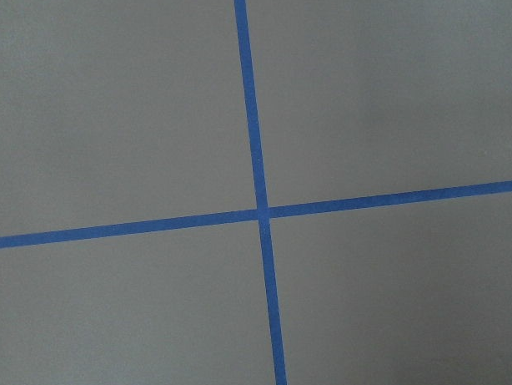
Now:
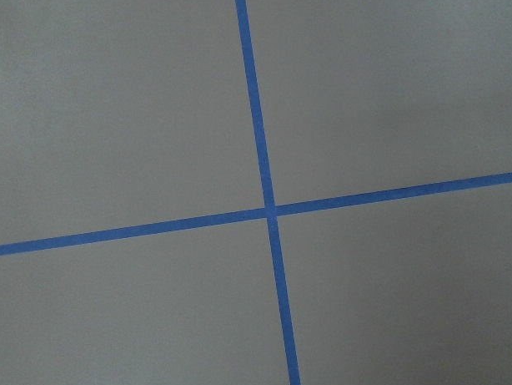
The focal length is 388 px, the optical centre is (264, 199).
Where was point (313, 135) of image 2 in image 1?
[311, 133]
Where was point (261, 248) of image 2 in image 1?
[251, 251]
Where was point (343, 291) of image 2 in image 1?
[335, 298]
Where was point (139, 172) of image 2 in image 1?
[123, 166]
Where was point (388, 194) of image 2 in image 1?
[387, 198]
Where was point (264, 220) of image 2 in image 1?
[256, 222]
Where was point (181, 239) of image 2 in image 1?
[167, 239]
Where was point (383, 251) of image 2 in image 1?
[378, 258]
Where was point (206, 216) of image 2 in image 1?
[194, 216]
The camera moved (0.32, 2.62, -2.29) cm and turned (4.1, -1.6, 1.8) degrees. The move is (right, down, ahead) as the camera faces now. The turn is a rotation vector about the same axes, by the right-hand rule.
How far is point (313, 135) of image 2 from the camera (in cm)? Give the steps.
Same point in image 1: (311, 133)
Lens distortion: small
With the camera's turn undone = (311, 133) rotated by (-4.1, 1.6, -1.8) degrees = (320, 159)
Shift in y = 159 - 135 = 24 px
Pixels from centre = 159 - 199 = -40 px
Depth = (focal length × move down - pixels from centre × move ahead) / shift = (388 × 2.62 - (-40) × (-2.29)) / 24 = (1016.56 - 91.6) / 24 = 924.96 / 24 = 38.5 cm
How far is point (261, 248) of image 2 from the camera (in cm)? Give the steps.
Same point in image 1: (251, 251)
Lens distortion: small
With the camera's turn undone = (251, 251) rotated by (-4.1, 1.6, -1.8) degrees = (264, 280)
Shift in y = 280 - 248 = 32 px
Pixels from centre = 280 - 199 = 81 px
Depth = (focal length × move down - pixels from centre × move ahead) / shift = (388 × 2.62 - 81 × (-2.29)) / 32 = (1016.56 - (-185.49)) / 32 = 1202.05 / 32 = 37.6 cm
